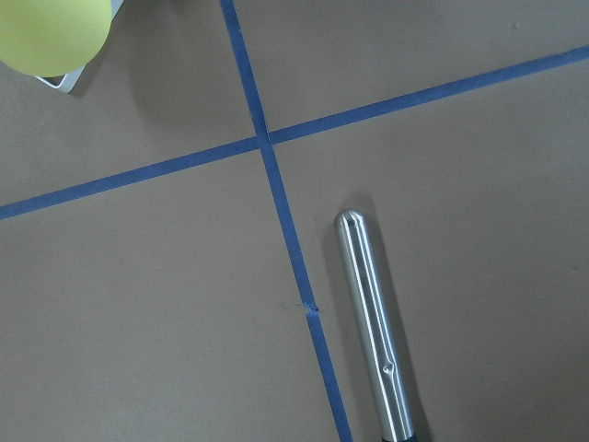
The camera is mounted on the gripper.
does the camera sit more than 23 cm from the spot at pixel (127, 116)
Yes
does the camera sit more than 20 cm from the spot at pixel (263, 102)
Yes
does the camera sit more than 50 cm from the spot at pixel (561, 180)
No
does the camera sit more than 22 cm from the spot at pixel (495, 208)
Yes
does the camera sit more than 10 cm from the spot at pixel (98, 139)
Yes
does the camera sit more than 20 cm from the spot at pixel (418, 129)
Yes
